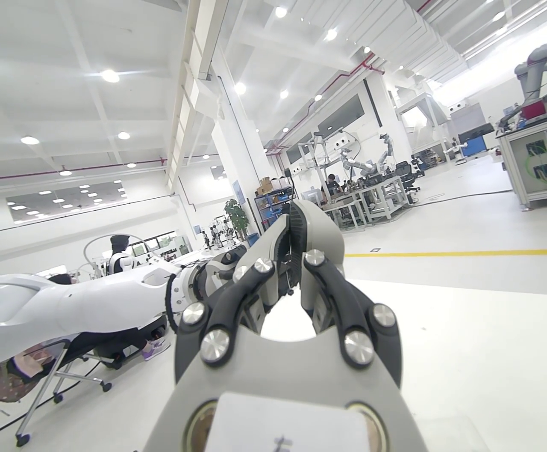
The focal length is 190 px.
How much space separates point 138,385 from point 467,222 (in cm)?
403.4

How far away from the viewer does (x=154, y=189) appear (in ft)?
23.447

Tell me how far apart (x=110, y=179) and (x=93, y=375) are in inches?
254.68

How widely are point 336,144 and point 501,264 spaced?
4.187m

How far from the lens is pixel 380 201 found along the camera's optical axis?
426.8 centimetres

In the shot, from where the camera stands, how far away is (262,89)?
6.110 m

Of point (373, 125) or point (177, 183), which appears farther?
point (177, 183)

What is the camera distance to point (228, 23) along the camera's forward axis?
4.143m

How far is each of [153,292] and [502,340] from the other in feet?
1.979

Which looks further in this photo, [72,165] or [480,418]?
[72,165]

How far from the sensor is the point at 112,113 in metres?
5.114

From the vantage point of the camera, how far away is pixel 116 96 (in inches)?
187.97

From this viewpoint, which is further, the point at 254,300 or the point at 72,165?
the point at 72,165

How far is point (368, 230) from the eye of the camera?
3.820 metres

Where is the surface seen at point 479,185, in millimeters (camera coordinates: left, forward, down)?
(-3702, 3729, -499)

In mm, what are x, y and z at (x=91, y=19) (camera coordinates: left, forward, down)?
(3498, 3308, -3369)

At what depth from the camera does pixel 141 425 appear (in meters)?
1.264
